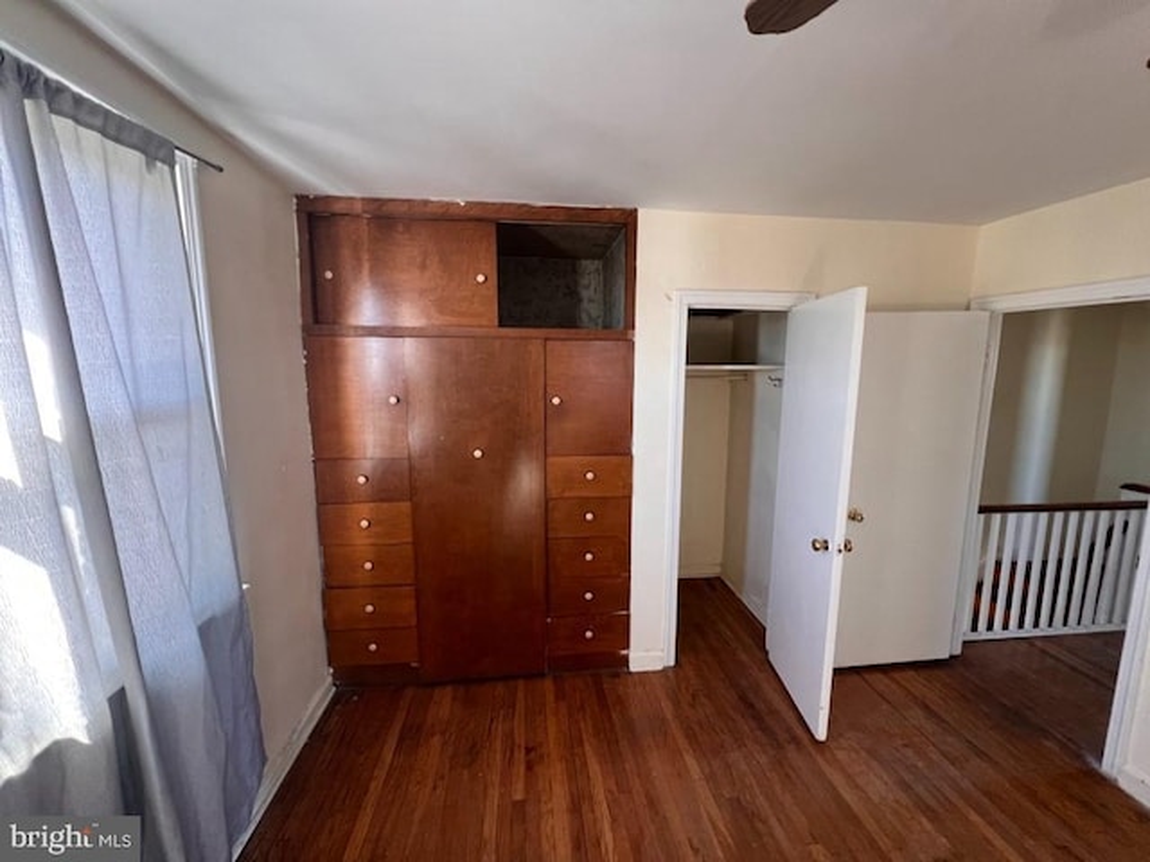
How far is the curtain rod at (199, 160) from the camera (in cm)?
134.5
